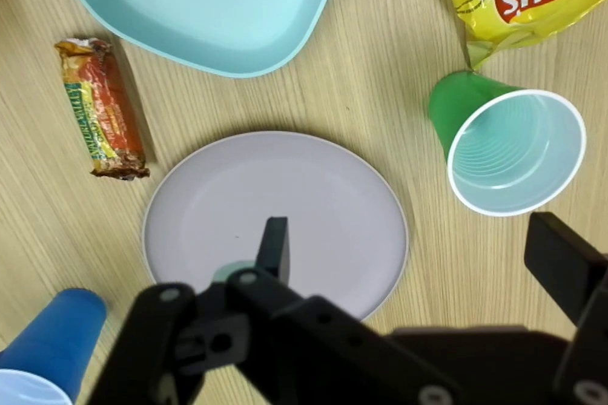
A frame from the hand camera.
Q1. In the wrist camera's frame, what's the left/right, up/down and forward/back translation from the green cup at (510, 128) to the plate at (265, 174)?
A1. 0.210 m to the left, 0.036 m down, 0.053 m forward

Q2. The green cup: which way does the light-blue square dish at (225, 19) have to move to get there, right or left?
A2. right

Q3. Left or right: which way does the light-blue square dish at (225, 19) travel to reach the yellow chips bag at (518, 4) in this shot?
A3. right

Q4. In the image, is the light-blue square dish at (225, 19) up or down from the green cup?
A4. up

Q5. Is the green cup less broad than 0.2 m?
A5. yes

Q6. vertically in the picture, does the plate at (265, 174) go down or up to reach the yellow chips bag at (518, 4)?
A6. up

